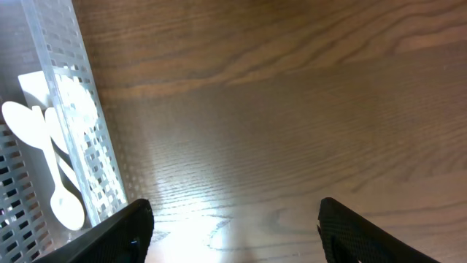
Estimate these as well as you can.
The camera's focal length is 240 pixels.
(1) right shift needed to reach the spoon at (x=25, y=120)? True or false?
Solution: false
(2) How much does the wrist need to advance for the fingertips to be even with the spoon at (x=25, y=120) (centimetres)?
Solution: 18.0 cm
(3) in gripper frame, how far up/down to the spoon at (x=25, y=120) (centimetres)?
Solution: 3.2 cm down
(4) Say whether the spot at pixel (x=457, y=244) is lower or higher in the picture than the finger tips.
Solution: lower
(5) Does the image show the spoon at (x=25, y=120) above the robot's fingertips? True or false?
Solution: true
